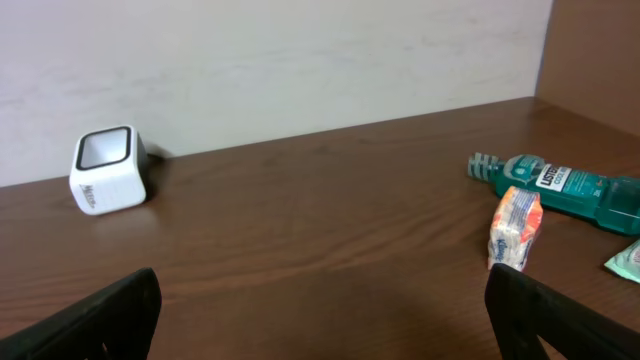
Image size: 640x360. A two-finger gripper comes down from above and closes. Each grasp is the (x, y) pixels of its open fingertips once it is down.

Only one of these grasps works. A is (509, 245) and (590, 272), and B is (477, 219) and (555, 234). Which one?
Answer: B

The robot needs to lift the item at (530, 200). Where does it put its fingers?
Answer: [[481, 224], [550, 245]]

